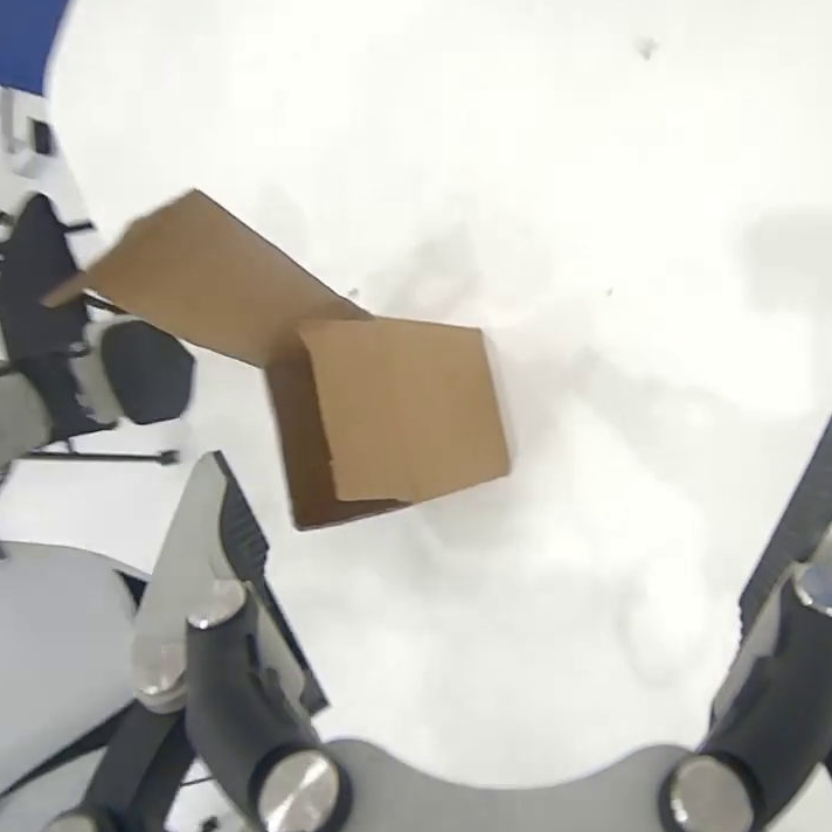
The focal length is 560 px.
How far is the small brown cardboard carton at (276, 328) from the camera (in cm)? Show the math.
True size ~ 15.5 cm
Endpoints: (149, 214), (457, 490)
Apparent size = sqrt((457 - 149)**2 + (490 - 214)**2) = 414 px
Depth = focal length * true size / apparent size = 560 * 15.5 / 414 = 21.0 cm
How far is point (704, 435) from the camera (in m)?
0.239
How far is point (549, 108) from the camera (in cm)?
26.2
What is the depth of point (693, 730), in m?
0.252
